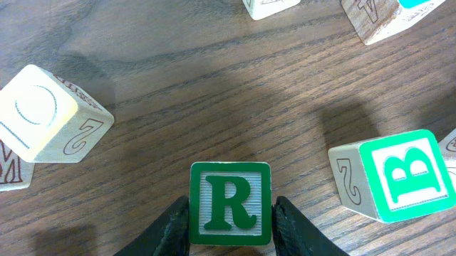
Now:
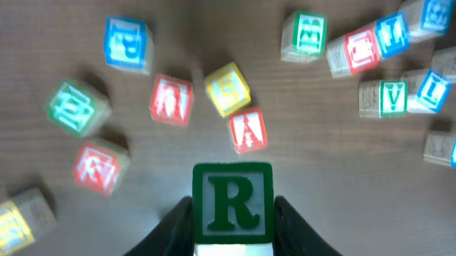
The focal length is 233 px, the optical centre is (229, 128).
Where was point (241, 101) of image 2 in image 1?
out of view
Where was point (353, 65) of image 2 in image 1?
out of view
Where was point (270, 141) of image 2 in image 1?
out of view
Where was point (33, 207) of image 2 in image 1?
out of view
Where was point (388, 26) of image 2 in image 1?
out of view
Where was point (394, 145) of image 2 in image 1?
out of view
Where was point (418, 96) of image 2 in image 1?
out of view
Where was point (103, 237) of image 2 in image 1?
out of view
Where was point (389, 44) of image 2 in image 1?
out of view
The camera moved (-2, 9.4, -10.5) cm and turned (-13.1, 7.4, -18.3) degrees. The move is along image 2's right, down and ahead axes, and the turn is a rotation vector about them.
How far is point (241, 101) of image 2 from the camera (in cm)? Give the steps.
Match in image 1: out of view, so can't triangulate
Depth by eye ≈ 20.0 cm
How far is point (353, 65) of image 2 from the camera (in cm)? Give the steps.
Match in image 1: out of view, so can't triangulate
Depth by eye ≈ 21.0 cm
